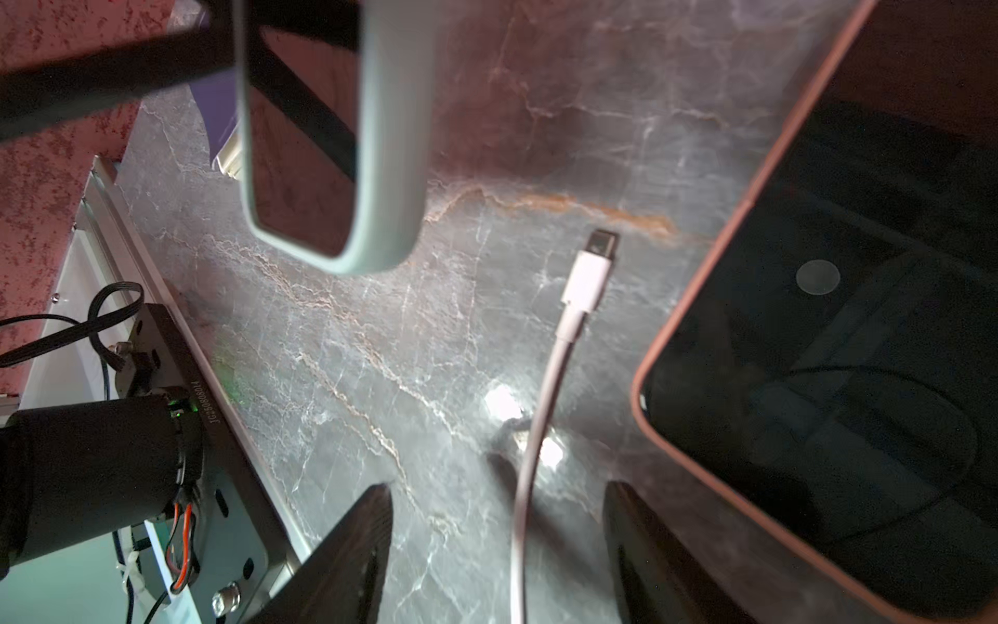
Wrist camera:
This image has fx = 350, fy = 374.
Lateral offset, tool tip to the phone at <816, 382> (mm)? Just the number. Positive means left.
-75

Determine, in the wrist camera frame, whether the TCP must shift up or down to point straight at the phone at <816, 382>.
up

